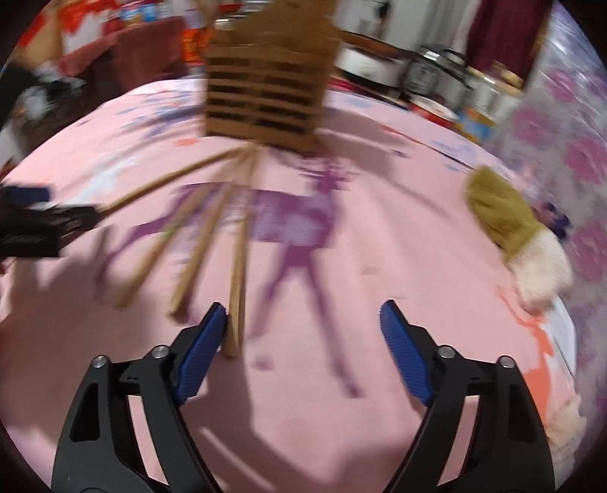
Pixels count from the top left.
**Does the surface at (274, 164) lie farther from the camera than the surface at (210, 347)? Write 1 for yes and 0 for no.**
1

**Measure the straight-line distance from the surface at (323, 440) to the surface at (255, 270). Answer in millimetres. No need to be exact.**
106 millimeters

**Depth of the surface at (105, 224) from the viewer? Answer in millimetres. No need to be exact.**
138 millimeters

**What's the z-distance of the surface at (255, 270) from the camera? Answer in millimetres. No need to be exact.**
141 millimeters

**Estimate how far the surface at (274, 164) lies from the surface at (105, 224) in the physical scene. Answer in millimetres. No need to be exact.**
169 millimeters

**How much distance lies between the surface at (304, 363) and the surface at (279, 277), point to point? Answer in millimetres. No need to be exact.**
55 millimeters

